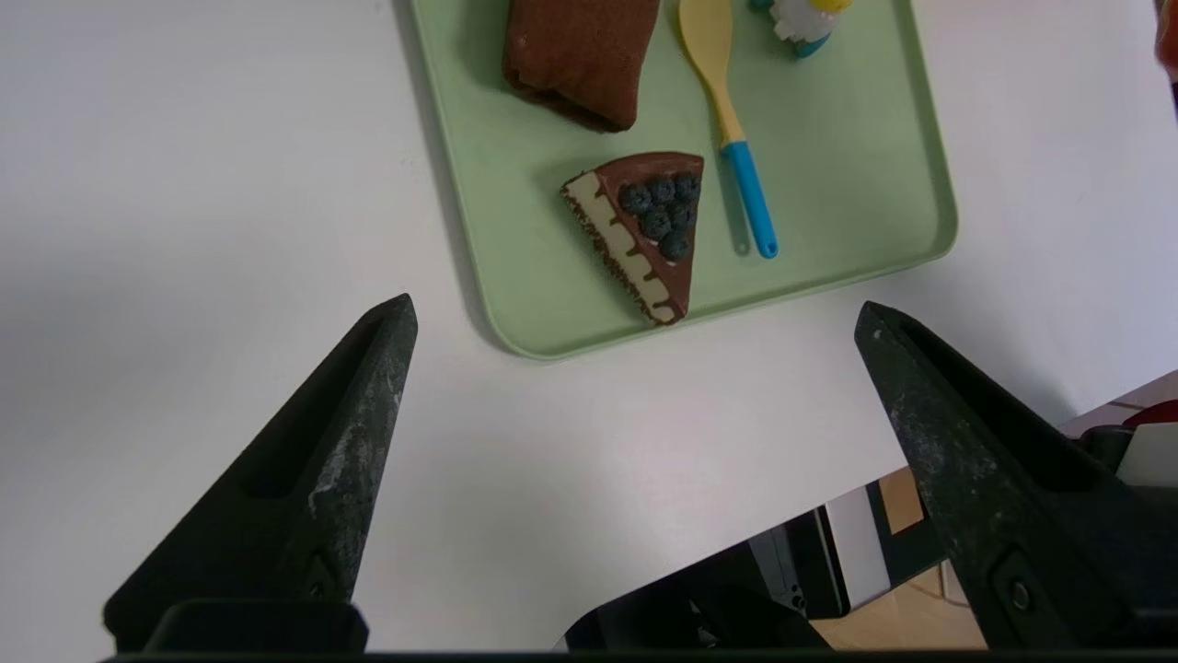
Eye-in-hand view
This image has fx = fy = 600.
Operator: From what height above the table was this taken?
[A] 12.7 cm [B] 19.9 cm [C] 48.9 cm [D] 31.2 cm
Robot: D
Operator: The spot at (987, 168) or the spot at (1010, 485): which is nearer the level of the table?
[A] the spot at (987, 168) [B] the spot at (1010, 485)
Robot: A
